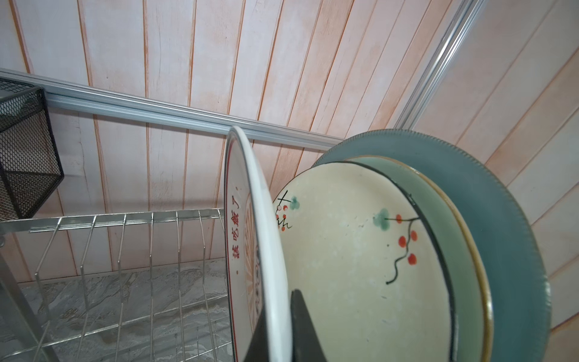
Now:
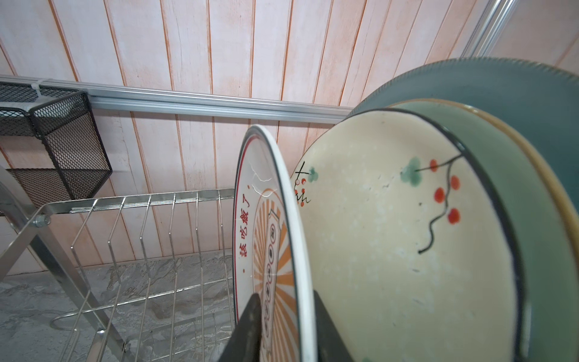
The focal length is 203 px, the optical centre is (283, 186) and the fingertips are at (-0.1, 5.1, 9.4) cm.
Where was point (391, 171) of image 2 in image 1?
[365, 214]
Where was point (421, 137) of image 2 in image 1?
[390, 195]
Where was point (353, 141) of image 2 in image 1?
[333, 182]
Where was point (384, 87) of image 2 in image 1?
[357, 137]
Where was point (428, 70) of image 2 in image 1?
[392, 134]
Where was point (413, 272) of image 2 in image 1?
[382, 299]
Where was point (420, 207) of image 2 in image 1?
[388, 248]
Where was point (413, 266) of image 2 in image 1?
[382, 293]
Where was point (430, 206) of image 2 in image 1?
[395, 248]
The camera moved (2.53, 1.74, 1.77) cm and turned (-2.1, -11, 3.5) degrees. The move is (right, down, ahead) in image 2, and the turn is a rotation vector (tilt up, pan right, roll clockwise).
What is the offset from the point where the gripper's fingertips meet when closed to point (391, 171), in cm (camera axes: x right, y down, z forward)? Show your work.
In image 1: (365, 214)
Lens distortion: small
With the camera's turn undone = (365, 214) rotated by (2.1, 11, -3.5) degrees = (416, 202)
Disparity in y = 202 − 171 = 31 px
Pixels from centre = 202 − 186 = 16 px
Depth = (focal length × move down − pixels from centre × move ahead) ÷ disparity = (203 × 1.74 − 16 × 1.77) ÷ 31 = (353.22 − 28.32) ÷ 31 = 324.9 ÷ 31 = 10.5 cm
Right of the camera = (x − centre x) × depth ÷ focal length = (391 − 283) × 10.5 ÷ 203 = 5.6 cm
Down from the camera = (y − centre y) × depth ÷ focal length = (171 − 186) × 10.5 ÷ 203 = -0.8 cm
From the fingertips = (right, down, depth) − fingertips = (5.6, -0.8, 10.5) − (-0.1, 5.1, 9.4) = (5.7, -5.9, 1.1) cm
Would the fingertips close on that exact spot? no
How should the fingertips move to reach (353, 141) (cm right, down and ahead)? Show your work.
In image 1: (333, 182)
Lens distortion: small
With the camera's turn undone = (333, 182) rotated by (2.1, 11, -3.5) degrees = (376, 169)
Disparity in y = 169 − 141 = 28 px
Pixels from centre = 169 − 186 = -17 px
Depth = (focal length × move down − pixels from centre × move ahead) ÷ disparity = (203 × 1.74 − (-17) × 1.77) ÷ 28 = (353.22 − (-30.09)) ÷ 28 = 383.31 ÷ 28 = 13.7 cm
Right of the camera = (x − centre x) × depth ÷ focal length = (353 − 283) × 13.7 ÷ 203 = 4.7 cm
Down from the camera = (y − centre y) × depth ÷ focal length = (141 − 186) × 13.7 ÷ 203 = -3.0 cm
From the fingertips = (right, down, depth) − fingertips = (4.7, -3.0, 13.7) − (-0.1, 5.1, 9.4) = (4.8, -8.1, 4.3) cm
Would the fingertips close on that exact spot? no
